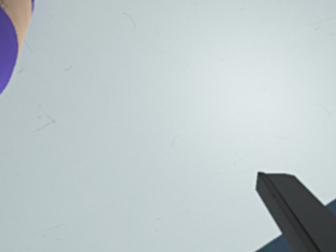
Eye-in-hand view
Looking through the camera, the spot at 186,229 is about 31.7 cm away.
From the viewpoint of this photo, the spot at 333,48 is 27.6 cm away.
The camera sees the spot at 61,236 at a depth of 30.4 cm.
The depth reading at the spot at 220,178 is 30.4 cm.
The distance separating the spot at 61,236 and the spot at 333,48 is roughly 19.3 cm.
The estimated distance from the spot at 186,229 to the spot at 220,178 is 4.1 cm.
